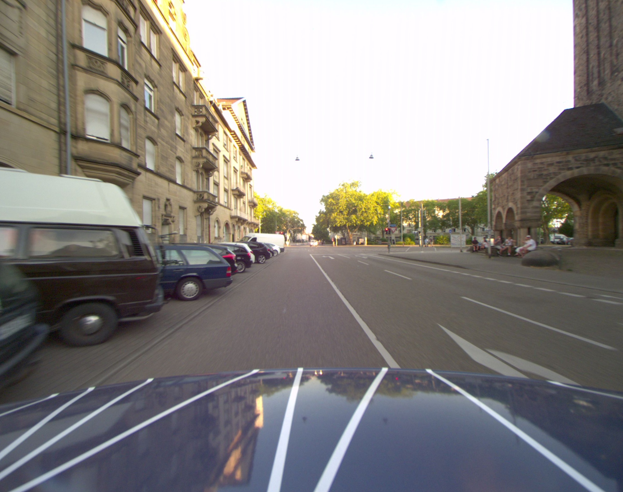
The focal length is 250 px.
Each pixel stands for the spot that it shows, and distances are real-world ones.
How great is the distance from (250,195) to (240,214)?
43.0ft

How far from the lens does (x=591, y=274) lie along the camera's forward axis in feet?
34.9

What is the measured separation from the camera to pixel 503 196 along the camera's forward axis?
21144 mm

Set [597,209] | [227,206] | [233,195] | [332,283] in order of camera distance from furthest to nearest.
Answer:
[233,195]
[227,206]
[597,209]
[332,283]

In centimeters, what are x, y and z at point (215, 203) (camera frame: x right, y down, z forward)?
(-901, -399, 2273)

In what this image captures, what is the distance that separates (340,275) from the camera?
38.8 ft

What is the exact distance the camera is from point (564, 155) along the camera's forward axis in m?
16.5

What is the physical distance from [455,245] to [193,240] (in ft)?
128

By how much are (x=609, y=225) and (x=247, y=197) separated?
129ft

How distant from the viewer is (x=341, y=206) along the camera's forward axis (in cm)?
7165

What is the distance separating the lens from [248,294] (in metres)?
7.94

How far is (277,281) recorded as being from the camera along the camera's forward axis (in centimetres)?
1059

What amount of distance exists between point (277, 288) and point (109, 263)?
19.2ft

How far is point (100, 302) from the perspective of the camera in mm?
3438

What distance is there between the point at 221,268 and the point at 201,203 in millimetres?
15506

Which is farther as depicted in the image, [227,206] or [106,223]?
[227,206]

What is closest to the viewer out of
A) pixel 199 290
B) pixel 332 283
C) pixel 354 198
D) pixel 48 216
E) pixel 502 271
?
pixel 48 216

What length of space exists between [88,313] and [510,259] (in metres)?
20.9

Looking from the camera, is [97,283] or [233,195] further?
[233,195]

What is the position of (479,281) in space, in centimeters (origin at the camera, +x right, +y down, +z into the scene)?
(634, 134, 984)

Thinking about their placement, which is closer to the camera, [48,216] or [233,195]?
[48,216]

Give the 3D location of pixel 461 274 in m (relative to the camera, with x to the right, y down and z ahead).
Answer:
(6.67, 1.30, 11.57)

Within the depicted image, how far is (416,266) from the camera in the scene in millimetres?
15259
